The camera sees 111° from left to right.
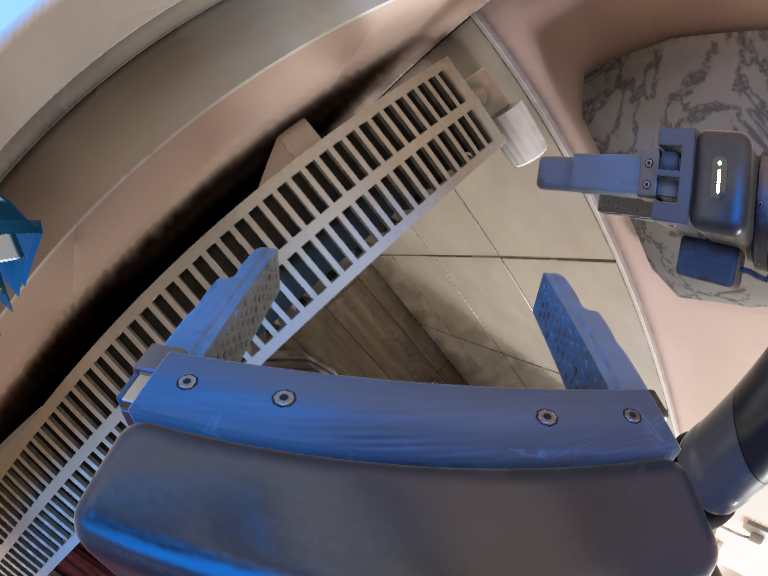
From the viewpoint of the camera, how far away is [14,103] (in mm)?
65

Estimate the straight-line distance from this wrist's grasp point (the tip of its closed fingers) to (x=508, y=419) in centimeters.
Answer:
9.9

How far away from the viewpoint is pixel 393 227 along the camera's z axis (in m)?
0.285

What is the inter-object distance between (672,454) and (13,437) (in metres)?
0.628

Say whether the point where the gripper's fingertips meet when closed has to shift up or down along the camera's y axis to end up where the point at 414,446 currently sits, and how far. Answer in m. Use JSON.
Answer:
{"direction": "down", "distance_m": 0.030}

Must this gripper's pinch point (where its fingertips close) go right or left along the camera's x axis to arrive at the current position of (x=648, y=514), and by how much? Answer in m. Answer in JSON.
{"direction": "right", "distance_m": 0.033}

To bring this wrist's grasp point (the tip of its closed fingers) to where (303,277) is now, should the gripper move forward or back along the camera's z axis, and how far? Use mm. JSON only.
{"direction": "forward", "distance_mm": 112}

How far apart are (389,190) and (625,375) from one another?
22.9 centimetres

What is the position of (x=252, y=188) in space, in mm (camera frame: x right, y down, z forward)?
(-177, -134, 501)

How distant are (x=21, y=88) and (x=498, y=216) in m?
0.593

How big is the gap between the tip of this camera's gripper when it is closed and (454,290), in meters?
0.808

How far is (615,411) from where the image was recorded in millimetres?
70

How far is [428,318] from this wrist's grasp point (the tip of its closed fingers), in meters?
1.170

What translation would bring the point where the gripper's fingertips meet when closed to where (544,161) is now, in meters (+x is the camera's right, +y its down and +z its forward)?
(0.088, -0.075, 0.058)

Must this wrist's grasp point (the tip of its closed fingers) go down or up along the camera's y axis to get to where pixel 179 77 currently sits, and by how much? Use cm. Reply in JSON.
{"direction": "up", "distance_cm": 8.0}

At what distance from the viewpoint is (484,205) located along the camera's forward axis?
0.595 m

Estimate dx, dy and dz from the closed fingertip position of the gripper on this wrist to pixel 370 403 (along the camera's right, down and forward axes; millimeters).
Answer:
(-13, 25, -92)

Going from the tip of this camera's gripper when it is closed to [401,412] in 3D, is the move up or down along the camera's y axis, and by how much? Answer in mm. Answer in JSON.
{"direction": "down", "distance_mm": 26}

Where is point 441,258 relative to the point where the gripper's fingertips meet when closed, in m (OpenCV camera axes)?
(0.118, -0.063, 0.713)

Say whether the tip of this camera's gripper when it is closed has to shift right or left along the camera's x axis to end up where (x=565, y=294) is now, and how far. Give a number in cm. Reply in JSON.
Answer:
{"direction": "right", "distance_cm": 5.8}
